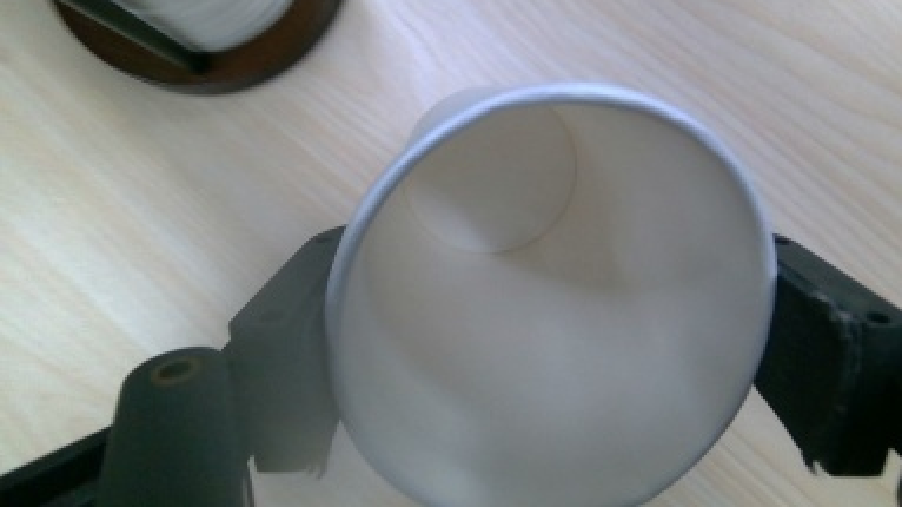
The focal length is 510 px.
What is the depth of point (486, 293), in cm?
13.7
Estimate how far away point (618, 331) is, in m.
0.105
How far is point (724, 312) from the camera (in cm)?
8.5
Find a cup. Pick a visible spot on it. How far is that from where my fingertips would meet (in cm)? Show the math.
Where the fingertips would meet: pixel (538, 253), depth ≈ 11.2 cm
Cup: pixel (554, 331), depth ≈ 11.7 cm
Ahead = object depth - fingertip depth = 11.7 - 11.2 = 0.5 cm
Right of the fingertips ≈ 0.4 cm
Down from the fingertips ≈ 1.8 cm
Distance = sqrt(ahead^2 + right^2 + down^2) = sqrt(0.5^2 + 0.4^2 + 1.8^2) = 1.9 cm
